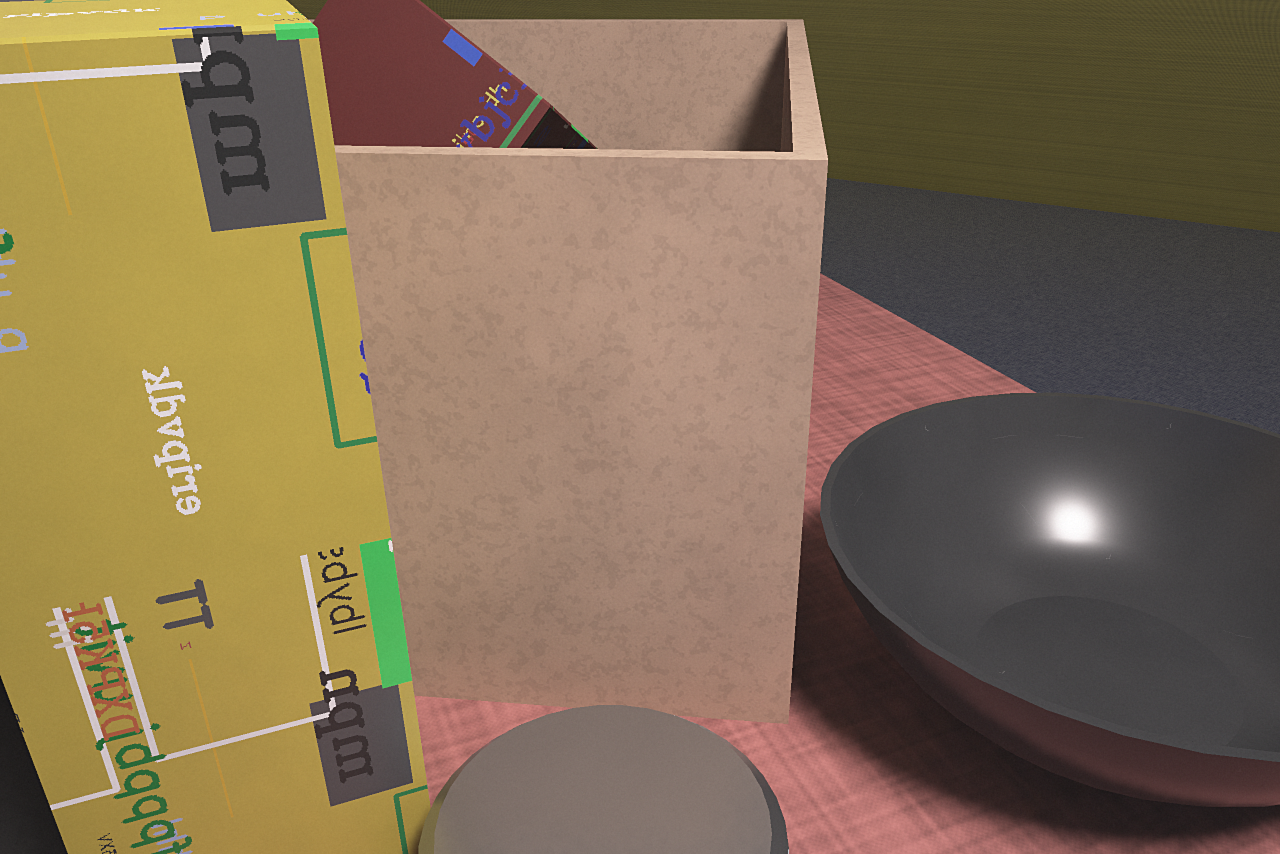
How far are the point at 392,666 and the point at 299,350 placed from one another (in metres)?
0.078

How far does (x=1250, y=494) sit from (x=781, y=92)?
28.1 cm

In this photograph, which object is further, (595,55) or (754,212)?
(595,55)

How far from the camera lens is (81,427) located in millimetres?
183

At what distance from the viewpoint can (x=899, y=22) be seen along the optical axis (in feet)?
10.631

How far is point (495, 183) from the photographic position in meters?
0.248

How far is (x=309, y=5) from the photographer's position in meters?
4.464

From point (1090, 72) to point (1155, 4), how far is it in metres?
0.234

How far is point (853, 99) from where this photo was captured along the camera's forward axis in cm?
341.2

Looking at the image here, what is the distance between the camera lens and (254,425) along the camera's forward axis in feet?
0.639

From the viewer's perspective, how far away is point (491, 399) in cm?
27.5

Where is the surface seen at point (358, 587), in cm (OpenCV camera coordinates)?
(-6.0, 3.4, 21.8)

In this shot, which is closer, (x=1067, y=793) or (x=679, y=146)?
(x=1067, y=793)

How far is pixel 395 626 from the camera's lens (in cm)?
22.6

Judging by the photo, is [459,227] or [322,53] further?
[322,53]

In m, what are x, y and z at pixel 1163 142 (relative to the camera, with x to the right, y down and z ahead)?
(1.520, -0.826, 2.997)

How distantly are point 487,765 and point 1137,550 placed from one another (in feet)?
0.811
